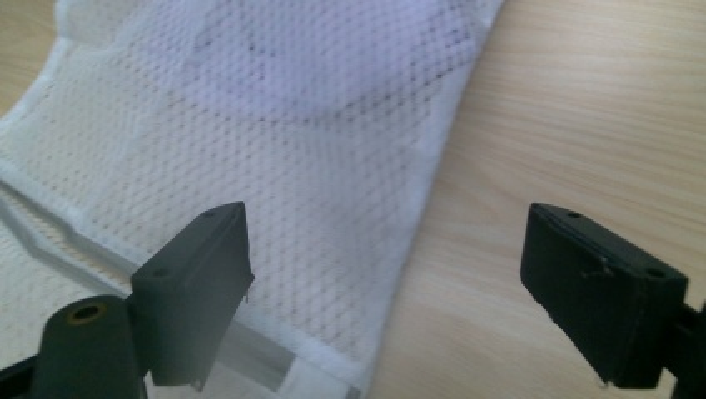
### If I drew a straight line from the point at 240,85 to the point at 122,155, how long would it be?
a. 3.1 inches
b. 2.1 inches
a

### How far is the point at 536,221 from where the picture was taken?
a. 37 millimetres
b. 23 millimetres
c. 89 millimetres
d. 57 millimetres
c

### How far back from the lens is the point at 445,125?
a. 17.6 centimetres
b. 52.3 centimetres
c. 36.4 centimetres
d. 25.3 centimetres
a

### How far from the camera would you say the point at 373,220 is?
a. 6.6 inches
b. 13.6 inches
a

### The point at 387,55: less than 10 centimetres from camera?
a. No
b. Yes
a

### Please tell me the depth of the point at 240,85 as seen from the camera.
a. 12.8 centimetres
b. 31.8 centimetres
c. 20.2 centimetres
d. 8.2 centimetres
c

